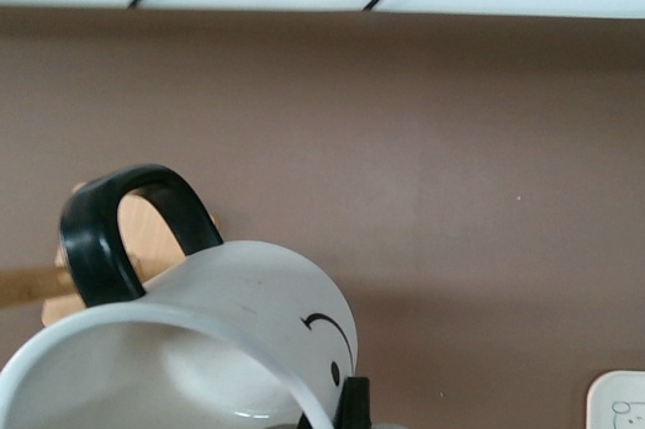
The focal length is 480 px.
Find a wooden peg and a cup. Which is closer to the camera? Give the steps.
Wooden peg: at (10, 291), depth ≈ 32.6 cm
Cup: at (194, 342), depth ≈ 19.7 cm
Comparison: 19.7 < 32.6
Answer: cup
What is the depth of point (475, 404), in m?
0.497
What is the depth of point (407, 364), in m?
0.501
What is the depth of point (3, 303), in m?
0.323
